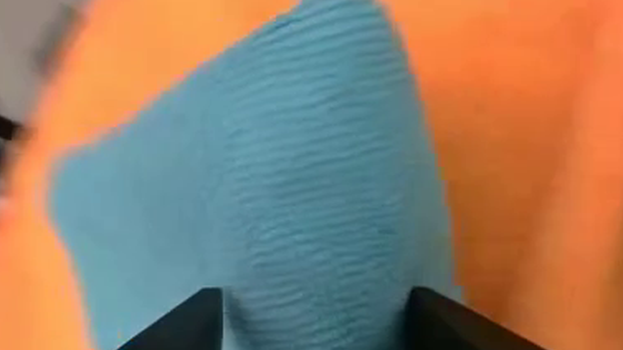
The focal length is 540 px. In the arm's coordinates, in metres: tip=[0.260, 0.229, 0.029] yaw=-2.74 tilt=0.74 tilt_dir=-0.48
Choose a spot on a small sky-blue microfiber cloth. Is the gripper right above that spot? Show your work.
Small sky-blue microfiber cloth: pixel (278, 198)
Where the gripper would land: (322, 306)
Error right in the image ≈ -0.003 m
Error up in the image ≈ 0.021 m
Image right, in the arm's axes = (cos(yaw), sin(yaw)) = (cos(-2.74), sin(-2.74)) = (-0.920, -0.391)
Image up, in the arm's axes = (-sin(yaw), cos(yaw)) = (0.391, -0.920)
Move = error right · image right + error up · image up = -0.003 · (-0.920, -0.391) + 0.021 · (0.391, -0.920) = (0.011, -0.018) m
Goal = tip + move = (0.260, 0.229) + (0.011, -0.018) = (0.271, 0.211) m
Length of the move = √(0.011² + (-0.018)²) = 0.021 m
Lined up (within 0.02 m)? 0.021 ≥ 0.02, so no
